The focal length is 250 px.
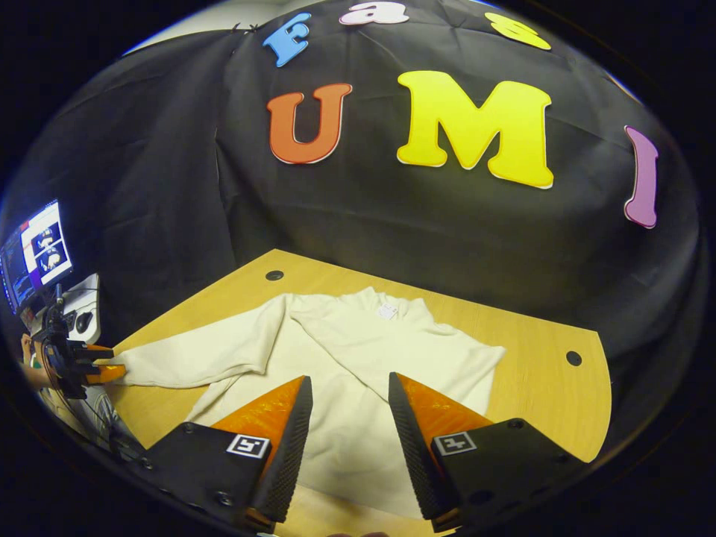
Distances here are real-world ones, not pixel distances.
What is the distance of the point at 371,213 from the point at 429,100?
369 mm

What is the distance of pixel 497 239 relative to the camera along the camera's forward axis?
1.618 feet

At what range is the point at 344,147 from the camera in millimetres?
553

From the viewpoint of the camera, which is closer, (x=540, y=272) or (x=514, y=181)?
(x=514, y=181)

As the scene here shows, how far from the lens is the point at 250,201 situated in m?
0.79

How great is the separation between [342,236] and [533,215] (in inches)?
20.21

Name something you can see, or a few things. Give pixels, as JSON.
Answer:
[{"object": "monitor", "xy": [36, 254]}, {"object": "tabletop", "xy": [543, 396]}]

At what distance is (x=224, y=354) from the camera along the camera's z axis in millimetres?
372

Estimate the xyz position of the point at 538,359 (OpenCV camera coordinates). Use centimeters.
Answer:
(39.9, 22.0, 38.0)

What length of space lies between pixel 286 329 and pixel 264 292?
0.592ft

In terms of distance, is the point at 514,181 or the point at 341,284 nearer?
the point at 514,181

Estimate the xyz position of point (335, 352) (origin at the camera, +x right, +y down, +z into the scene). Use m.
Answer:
(-0.039, 0.171, 0.407)

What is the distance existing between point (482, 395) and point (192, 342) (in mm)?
569

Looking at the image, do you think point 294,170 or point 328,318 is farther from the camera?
point 294,170

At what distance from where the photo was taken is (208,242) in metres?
0.84

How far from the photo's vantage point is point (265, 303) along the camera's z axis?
1.806 ft

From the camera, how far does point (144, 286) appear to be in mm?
782

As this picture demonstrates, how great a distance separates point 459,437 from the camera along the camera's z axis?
0.205 ft
